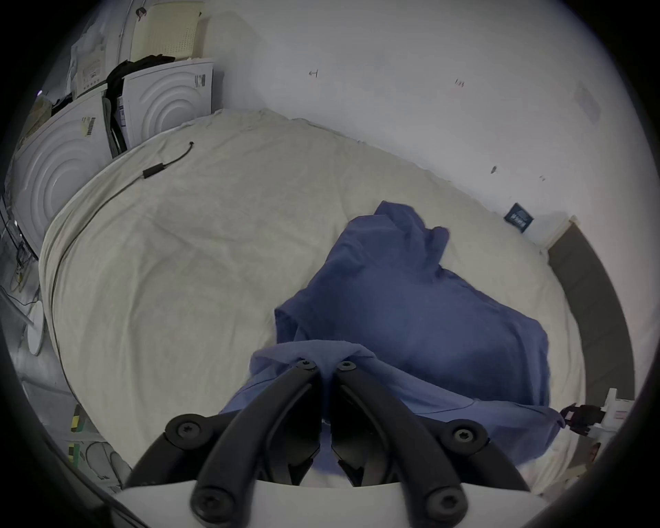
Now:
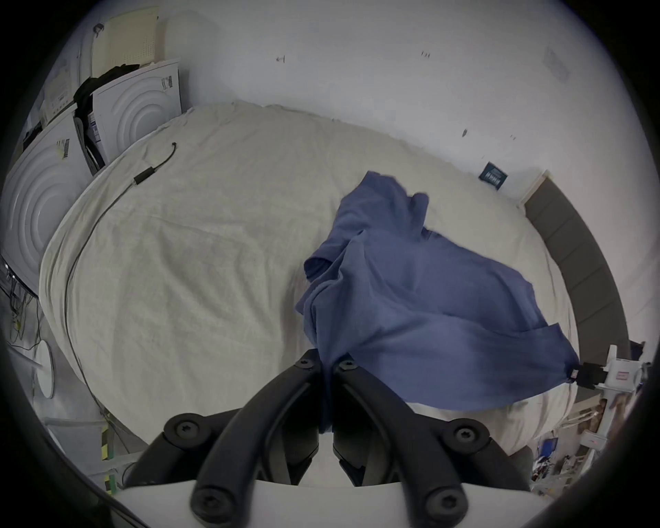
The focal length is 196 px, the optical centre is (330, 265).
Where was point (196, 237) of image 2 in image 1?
[178, 247]
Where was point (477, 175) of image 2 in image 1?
[502, 215]
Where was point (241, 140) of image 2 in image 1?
[256, 150]
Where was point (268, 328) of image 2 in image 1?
[226, 370]
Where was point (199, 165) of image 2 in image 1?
[206, 169]
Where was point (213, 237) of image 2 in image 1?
[194, 251]
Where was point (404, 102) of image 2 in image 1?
[433, 131]
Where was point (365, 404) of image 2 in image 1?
on the gripper
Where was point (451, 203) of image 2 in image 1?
[473, 245]
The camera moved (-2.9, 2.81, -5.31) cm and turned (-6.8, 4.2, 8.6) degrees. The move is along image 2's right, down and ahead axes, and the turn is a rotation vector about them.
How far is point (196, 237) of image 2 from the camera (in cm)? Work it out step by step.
In image 1: (178, 247)
Lens distortion: too large to triangulate
Depth by eye ≈ 26.6 cm
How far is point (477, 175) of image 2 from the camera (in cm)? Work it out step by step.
In image 1: (502, 215)
Lens distortion: too large to triangulate
Depth by eye ≈ 84.4 cm
